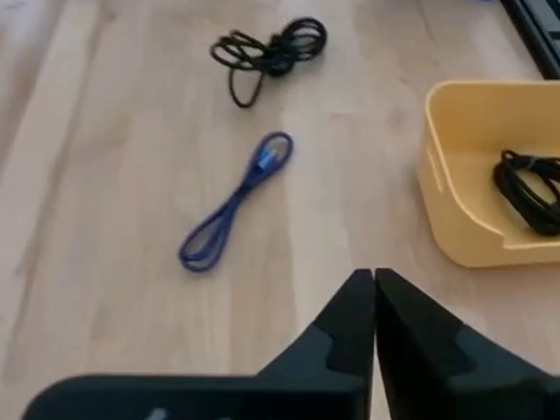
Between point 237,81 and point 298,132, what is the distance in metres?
0.09

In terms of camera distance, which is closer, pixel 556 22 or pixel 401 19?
pixel 401 19

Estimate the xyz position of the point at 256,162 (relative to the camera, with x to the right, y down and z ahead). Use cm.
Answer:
(-1.9, -4.1, 38.1)

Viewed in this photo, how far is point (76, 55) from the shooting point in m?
0.47

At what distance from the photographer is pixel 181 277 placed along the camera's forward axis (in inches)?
13.00

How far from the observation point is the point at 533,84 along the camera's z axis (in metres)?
0.34

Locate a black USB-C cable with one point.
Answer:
(269, 50)

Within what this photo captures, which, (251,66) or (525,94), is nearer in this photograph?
(525,94)

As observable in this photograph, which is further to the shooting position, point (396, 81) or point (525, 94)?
point (396, 81)

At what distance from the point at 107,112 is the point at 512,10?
0.49 metres

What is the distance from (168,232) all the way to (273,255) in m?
0.08

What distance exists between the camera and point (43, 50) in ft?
1.55

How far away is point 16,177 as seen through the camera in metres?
0.38

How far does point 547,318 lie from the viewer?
308 millimetres

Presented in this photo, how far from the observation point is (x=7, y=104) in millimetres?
430

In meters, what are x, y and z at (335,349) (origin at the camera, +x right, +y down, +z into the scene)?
(0.008, 0.021, 0.064)

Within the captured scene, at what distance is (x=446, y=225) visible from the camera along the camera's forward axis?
1.025 ft
